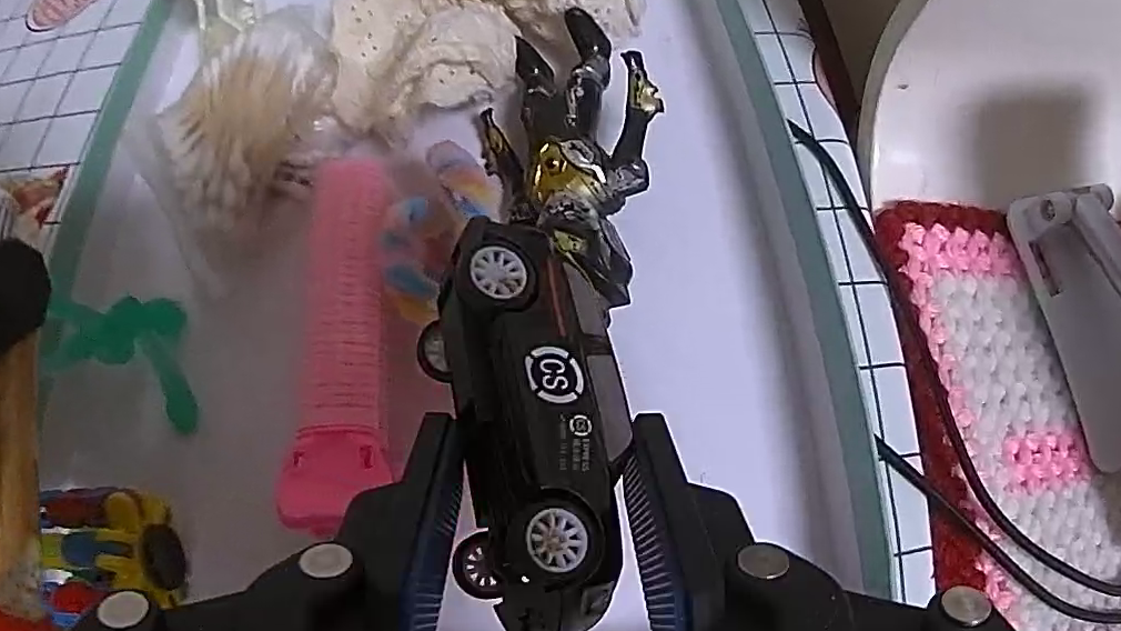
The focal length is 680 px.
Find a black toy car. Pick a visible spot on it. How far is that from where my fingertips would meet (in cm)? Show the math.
Where the fingertips would meet: at (541, 441), depth: about 12.9 cm
Black toy car: at (519, 334), depth: about 10.8 cm
Forward = object depth - fingertip depth = 10.8 - 12.9 = -2.1 cm
Right of the fingertips: about -0.4 cm
Down from the fingertips: about -2.4 cm
Total distance = sqrt(forward^2 + right^2 + down^2) = sqrt((-2.1)^2 + (-0.4)^2 + (-2.4)^2) = 3.2 cm
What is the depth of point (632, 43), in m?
0.251
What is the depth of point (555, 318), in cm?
11.2
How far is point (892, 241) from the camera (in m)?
0.219
